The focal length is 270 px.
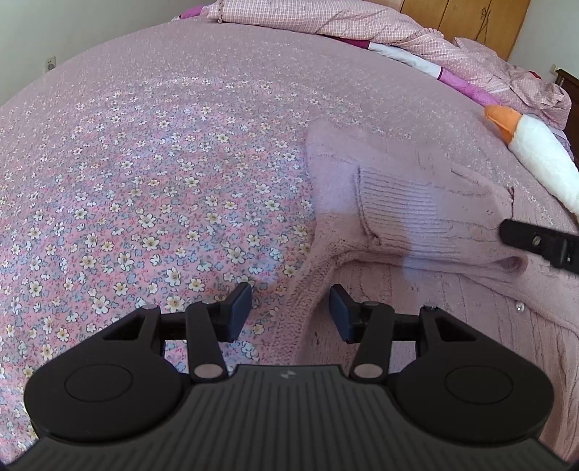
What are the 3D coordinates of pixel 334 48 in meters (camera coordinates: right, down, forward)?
(0.132, -0.547, 0.676)

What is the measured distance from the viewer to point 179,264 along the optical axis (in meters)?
0.18

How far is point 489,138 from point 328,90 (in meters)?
0.45

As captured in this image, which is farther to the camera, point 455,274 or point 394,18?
point 394,18

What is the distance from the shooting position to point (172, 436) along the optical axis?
0.125 ft

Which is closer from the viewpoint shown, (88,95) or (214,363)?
(214,363)

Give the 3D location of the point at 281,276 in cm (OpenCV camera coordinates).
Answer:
(-0.7, 3.2, 19.1)

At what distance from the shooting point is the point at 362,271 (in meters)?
0.20

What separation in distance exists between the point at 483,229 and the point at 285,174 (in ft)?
0.74

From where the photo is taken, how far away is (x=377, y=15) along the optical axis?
2.394 feet

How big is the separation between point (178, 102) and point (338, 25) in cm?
78.8

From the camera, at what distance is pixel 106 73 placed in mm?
363

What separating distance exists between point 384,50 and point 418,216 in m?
0.91

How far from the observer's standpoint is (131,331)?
79mm

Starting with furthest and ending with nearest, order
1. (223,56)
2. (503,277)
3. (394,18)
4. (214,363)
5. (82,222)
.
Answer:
1. (394,18)
2. (223,56)
3. (503,277)
4. (82,222)
5. (214,363)

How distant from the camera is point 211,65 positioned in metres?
0.42

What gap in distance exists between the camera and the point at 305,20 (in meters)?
0.73

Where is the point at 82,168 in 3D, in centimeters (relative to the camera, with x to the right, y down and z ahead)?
(-21.2, -6.4, 21.3)

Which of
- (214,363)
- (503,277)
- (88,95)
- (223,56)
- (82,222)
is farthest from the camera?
(223,56)

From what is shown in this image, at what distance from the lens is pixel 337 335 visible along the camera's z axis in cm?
16.8

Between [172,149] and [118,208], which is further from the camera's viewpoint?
[172,149]

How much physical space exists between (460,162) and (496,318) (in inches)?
10.91

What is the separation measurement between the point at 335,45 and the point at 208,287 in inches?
33.79
